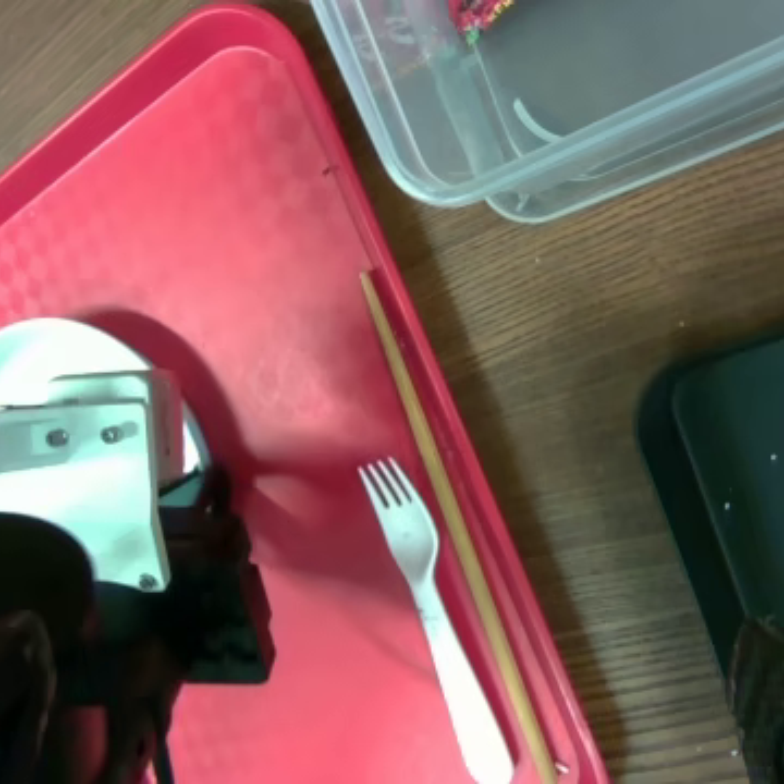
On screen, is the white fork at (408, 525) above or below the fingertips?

Above.

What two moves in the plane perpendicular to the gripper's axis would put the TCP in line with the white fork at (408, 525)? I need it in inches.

0.3 inches right, 4.5 inches down.

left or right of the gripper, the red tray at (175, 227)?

Left.

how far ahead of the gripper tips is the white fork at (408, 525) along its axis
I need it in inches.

Around 7.5 inches.

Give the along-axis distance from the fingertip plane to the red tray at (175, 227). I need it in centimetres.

Around 27.8 centimetres.

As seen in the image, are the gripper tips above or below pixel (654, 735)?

Above.

